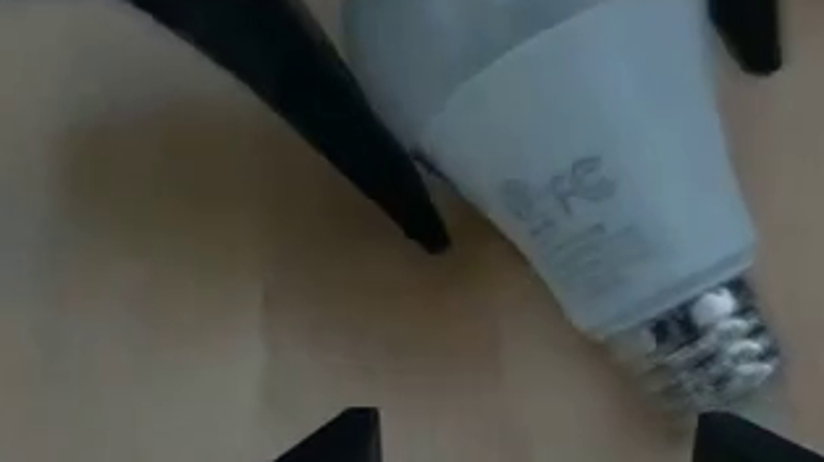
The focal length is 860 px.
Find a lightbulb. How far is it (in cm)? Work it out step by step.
Position in the image: (531, 38)
Edge pixels: (414, 152), (716, 94)
Size in pixels = sqrt((716 - 414)^2 + (152 - 94)^2) = 308 px
Real size: about 4.7 cm
Depth = focal length * real size / size in pixels = 860 * 4.7 / 308 = 13.1 cm
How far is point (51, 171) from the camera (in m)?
0.18
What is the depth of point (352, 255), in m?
0.17
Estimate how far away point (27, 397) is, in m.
0.16
